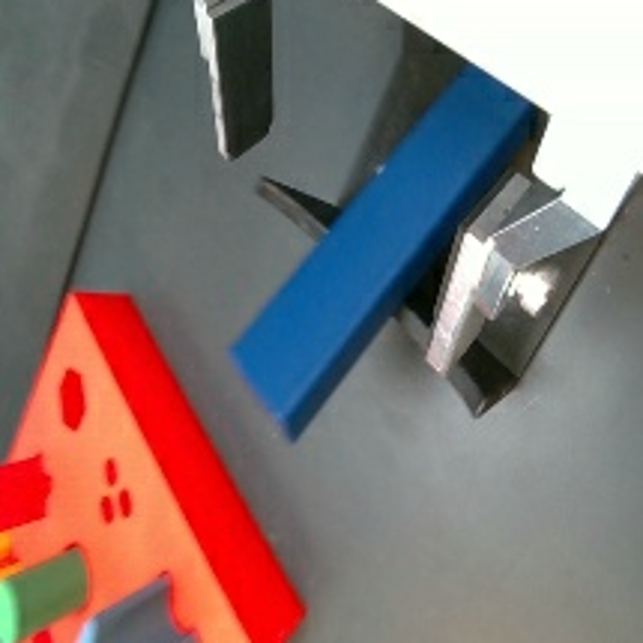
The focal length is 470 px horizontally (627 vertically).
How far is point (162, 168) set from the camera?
1.161ft

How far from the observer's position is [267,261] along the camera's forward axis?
30.3 cm

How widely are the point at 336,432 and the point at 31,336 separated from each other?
12.44 inches

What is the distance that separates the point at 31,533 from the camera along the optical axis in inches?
14.24

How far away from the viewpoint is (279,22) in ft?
0.976

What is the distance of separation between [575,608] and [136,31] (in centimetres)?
39.5

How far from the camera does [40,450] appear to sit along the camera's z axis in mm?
354

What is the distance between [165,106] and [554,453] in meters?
0.312

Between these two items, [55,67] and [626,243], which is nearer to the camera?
[626,243]

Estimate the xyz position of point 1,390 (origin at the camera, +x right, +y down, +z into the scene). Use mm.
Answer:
(-307, 49, 434)

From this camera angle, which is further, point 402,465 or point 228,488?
point 228,488

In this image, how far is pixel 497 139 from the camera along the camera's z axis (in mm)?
194

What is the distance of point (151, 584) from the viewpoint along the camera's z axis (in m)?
0.273

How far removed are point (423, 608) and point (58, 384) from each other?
278mm

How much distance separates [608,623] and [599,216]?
0.586 ft

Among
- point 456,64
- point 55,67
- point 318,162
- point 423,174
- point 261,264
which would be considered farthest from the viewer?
point 55,67

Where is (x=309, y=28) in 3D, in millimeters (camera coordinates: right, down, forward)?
(-8, -135, 286)

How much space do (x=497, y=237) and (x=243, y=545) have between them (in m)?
0.237

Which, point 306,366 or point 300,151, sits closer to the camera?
point 306,366

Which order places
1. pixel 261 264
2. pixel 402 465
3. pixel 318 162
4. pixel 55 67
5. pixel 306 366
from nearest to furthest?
1. pixel 306 366
2. pixel 402 465
3. pixel 318 162
4. pixel 261 264
5. pixel 55 67

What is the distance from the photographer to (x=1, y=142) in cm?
36.1

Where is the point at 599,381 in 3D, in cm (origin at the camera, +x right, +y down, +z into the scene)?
(12.2, 2.0, 20.9)

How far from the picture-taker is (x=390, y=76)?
0.259m
